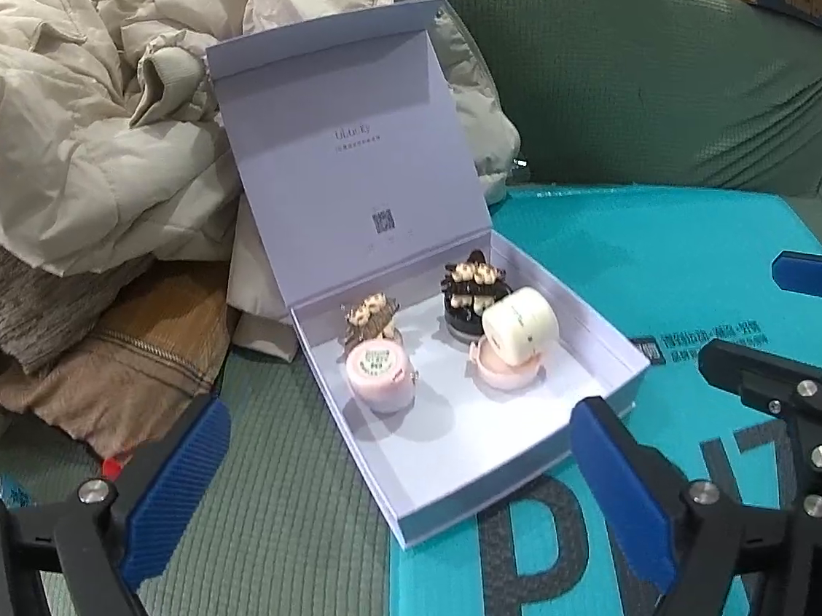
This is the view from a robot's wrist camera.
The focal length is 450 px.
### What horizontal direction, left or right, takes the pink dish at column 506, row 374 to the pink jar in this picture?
Left

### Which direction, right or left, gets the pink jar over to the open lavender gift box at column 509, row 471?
Right

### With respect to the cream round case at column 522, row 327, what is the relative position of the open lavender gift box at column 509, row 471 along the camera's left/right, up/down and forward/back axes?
Left by 2 centimetres, then down by 9 centimetres, then back by 6 centimetres

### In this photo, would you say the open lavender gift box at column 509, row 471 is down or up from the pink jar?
Down

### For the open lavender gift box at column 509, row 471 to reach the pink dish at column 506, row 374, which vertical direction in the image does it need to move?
Up

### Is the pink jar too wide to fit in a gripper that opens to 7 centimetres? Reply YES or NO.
NO

